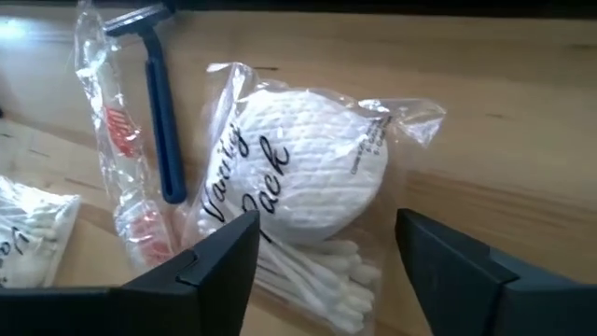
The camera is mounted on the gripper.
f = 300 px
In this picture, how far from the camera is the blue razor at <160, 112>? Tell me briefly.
0.160 metres, roughly.
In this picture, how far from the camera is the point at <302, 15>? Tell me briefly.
0.141 metres, roughly.
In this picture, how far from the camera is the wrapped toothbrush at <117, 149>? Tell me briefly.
0.164 metres, roughly.
